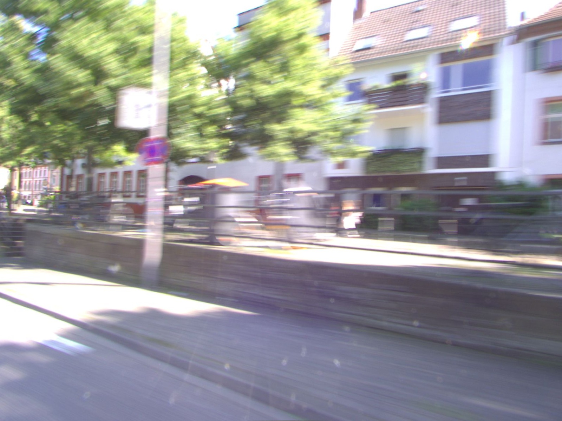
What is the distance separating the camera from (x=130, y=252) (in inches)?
307

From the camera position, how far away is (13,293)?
636 cm

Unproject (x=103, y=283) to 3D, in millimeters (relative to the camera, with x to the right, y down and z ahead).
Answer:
(-3649, 1451, 7130)

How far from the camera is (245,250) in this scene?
622 centimetres

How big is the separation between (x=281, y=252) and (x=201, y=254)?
59.6 inches

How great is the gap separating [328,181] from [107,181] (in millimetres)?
23268

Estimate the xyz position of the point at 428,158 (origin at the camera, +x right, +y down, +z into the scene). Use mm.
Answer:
(7365, -2509, 17081)

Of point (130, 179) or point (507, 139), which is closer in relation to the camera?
point (507, 139)

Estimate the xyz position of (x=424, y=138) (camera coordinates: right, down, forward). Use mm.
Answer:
(7347, -3554, 17635)

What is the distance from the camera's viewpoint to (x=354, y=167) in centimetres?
1936

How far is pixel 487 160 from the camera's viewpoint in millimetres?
15942

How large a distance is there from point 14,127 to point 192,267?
596 inches

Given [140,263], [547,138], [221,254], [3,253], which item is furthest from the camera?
[547,138]

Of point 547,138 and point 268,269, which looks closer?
point 268,269

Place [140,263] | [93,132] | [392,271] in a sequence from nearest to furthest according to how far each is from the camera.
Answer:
1. [392,271]
2. [140,263]
3. [93,132]

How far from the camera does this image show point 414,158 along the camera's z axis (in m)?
16.8

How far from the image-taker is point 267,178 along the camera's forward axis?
23.2 m

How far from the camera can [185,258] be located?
667 cm

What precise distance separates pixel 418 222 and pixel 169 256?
526 inches

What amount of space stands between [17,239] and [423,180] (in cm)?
1788

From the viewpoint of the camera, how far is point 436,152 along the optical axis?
56.4ft

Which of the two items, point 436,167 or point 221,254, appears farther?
point 436,167

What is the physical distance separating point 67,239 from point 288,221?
22.8 ft
